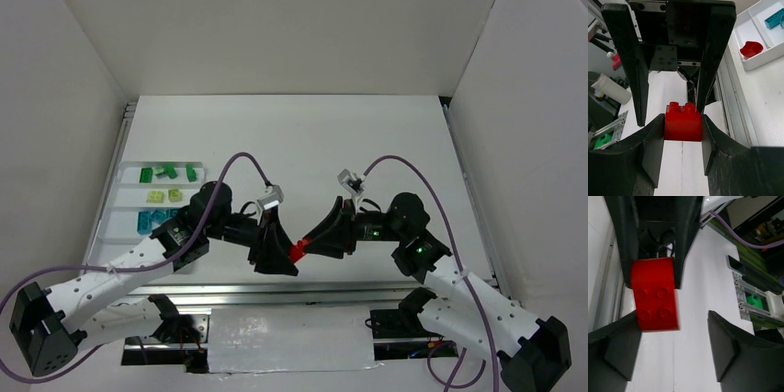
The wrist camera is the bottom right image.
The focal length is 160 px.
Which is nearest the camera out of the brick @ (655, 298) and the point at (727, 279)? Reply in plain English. Comparing the brick @ (655, 298) with the point at (727, 279), the nearer to the camera is the brick @ (655, 298).
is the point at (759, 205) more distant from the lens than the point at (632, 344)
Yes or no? Yes
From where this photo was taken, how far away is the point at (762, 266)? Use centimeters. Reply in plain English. From the viewpoint of this photo, the point at (762, 266) is 381.5cm away.
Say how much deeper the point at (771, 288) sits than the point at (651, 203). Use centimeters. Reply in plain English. The point at (771, 288) sits deeper in the scene than the point at (651, 203), by 353.9cm.
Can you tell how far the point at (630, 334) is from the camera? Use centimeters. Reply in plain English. Seen from the camera, the point at (630, 334) lies at a depth of 11.4cm.
